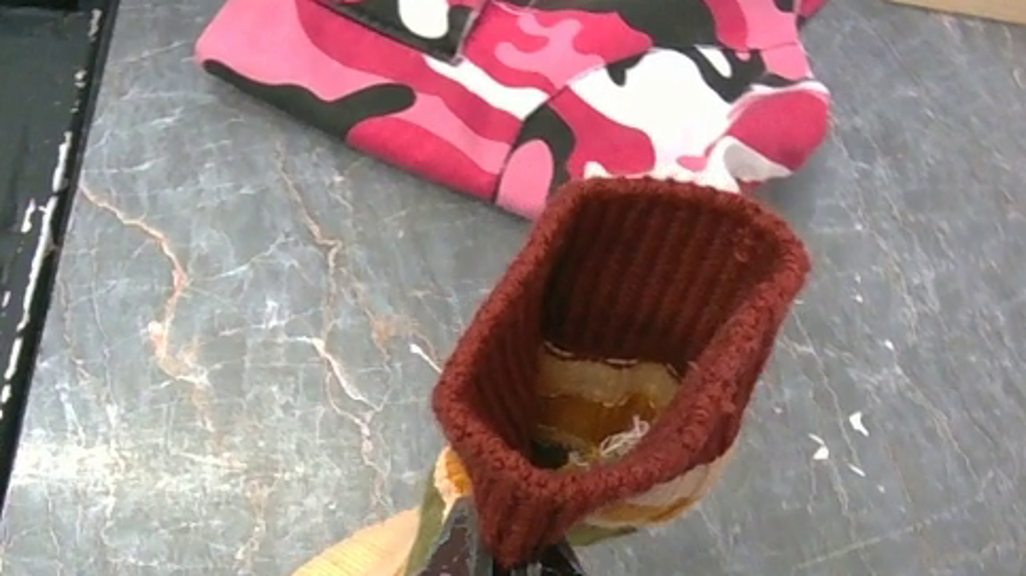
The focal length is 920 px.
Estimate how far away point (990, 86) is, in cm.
50.5
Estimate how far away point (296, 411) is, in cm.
37.3
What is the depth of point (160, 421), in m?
0.362
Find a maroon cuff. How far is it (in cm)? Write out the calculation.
Location: (655, 275)
Endpoints: (490, 550), (726, 193)
Size in the image = √((726 − 490)² + (550 − 193)²) = 428 px
Physical size ≈ 5.7 cm
Distance = focal length × physical size / size in the image = 920 × 5.7 / 428 = 12.3 cm
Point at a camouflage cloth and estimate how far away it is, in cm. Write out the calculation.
Location: (523, 45)
Endpoints: (198, 57), (804, 57)
Size in the image = 804 − 198 = 606 px
Physical size ≈ 28.5 cm
Distance = focal length × physical size / size in the image = 920 × 28.5 / 606 = 43.3 cm
